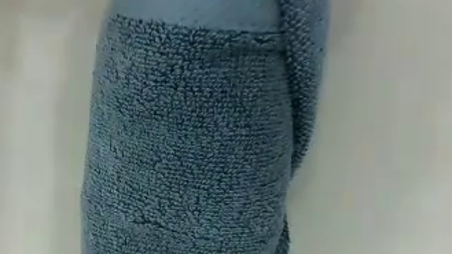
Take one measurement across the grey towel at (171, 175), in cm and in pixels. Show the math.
Physical size ≈ 7.5 cm
Endpoints: (86, 164), (286, 192)
Apparent size = √((286 − 86)² + (192 − 164)²) = 202 px
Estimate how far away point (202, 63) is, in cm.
15.4
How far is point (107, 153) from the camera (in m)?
0.173
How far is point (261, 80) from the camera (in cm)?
15.9
